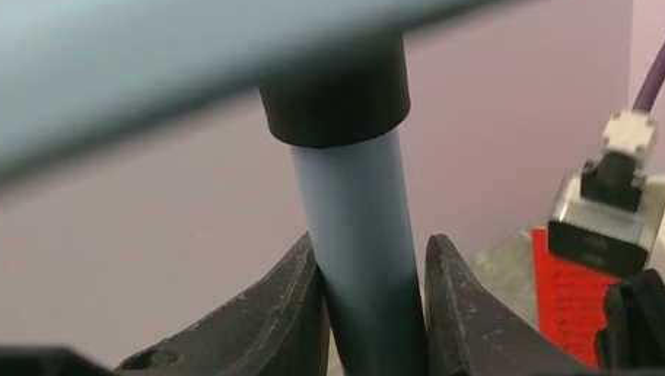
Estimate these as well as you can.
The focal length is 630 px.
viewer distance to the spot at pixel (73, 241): 528 mm
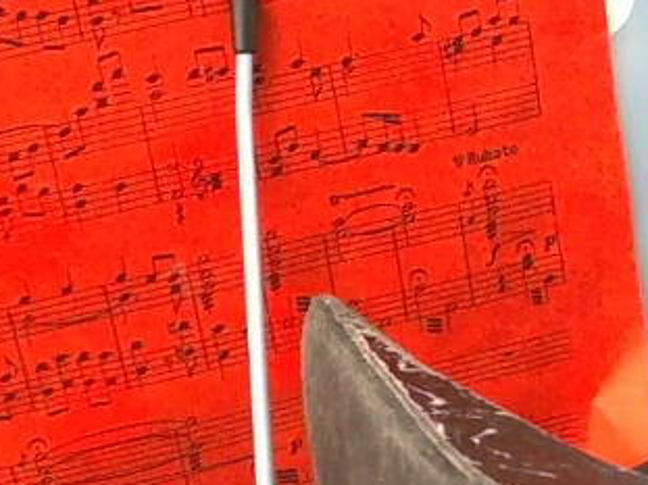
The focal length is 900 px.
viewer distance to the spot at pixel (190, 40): 182 mm
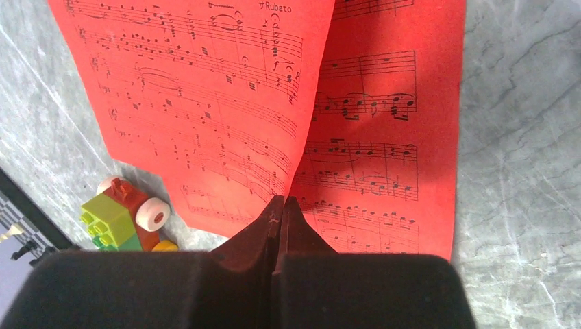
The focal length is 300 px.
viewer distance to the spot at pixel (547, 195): 108 mm
